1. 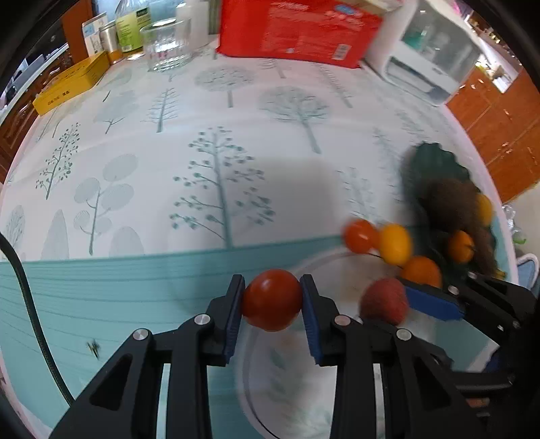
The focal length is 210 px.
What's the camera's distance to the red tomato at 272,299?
roughly 0.100 meters
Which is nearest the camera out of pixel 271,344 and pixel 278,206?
pixel 271,344
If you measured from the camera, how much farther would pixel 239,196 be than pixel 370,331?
roughly 0.100 meters
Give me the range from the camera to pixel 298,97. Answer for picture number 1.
roughly 0.232 meters
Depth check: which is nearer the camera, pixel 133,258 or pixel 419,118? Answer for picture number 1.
pixel 133,258
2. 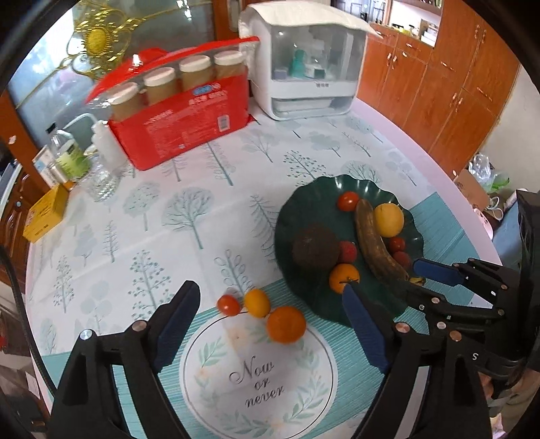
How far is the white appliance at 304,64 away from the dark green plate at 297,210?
roughly 0.333 meters
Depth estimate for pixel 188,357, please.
roughly 0.218 meters
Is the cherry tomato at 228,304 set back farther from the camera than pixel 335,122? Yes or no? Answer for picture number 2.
no
